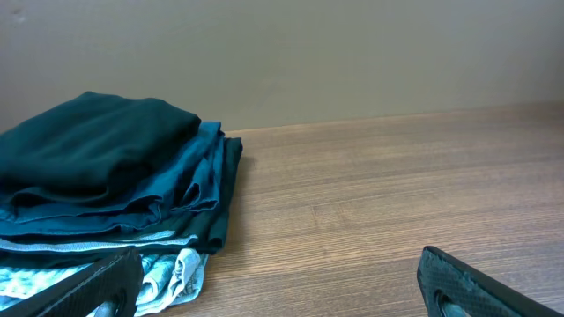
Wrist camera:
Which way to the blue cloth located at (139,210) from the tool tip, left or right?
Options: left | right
left
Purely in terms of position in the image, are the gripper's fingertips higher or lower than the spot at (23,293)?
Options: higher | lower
higher
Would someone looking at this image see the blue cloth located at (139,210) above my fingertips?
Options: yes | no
yes
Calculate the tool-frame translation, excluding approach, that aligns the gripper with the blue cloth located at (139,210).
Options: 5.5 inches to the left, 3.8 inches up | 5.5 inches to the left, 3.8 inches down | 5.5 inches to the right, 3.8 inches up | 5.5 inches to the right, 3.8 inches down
5.5 inches to the left, 3.8 inches down
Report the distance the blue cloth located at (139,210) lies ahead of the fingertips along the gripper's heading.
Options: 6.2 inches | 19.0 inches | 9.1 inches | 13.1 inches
6.2 inches
